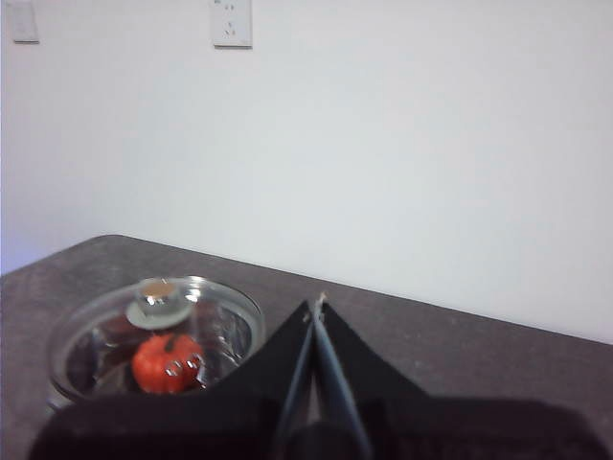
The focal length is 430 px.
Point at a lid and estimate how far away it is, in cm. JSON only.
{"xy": [124, 358], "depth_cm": 57.6}
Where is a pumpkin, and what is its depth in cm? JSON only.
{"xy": [167, 359], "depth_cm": 51.0}
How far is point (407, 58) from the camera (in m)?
0.71
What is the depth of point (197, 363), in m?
0.54
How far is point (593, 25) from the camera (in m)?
0.60
